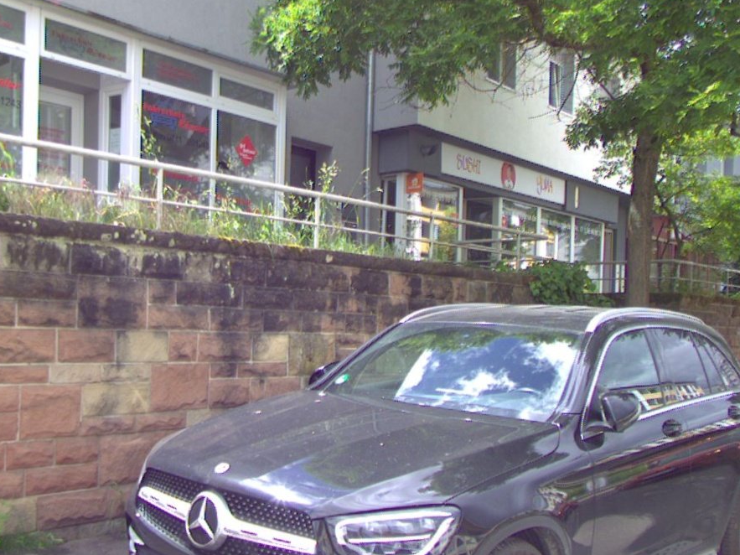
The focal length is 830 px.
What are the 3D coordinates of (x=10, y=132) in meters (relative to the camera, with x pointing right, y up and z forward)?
(-2.04, 0.81, 4.52)

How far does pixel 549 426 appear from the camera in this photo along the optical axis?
3747 millimetres

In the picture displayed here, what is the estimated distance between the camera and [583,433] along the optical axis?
388 centimetres

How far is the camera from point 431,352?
5.63 metres

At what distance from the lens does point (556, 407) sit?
3.96m

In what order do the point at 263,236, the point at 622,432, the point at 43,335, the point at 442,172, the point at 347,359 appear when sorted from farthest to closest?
the point at 442,172 → the point at 263,236 → the point at 347,359 → the point at 43,335 → the point at 622,432

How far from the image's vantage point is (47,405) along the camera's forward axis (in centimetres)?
451

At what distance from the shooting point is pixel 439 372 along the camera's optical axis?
570 cm

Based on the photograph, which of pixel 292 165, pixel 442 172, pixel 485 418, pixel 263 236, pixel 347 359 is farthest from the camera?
pixel 442 172

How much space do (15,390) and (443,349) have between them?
2.71m

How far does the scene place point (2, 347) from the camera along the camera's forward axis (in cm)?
430

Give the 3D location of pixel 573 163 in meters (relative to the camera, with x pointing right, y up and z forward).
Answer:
(3.98, 2.17, 18.12)

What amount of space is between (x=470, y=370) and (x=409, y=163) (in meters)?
8.61

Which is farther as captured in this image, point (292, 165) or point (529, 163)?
point (529, 163)

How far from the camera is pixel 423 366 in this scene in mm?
5571

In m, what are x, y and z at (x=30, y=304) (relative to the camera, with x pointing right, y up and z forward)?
(-1.91, -0.14, 4.45)

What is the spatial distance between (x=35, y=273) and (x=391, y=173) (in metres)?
10.4

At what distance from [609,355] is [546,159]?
1319cm

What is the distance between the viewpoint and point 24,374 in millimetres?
4406

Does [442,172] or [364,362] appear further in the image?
[442,172]

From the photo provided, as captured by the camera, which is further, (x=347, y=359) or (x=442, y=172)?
(x=442, y=172)

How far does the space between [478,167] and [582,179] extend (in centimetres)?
436

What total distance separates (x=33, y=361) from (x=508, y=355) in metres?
2.94
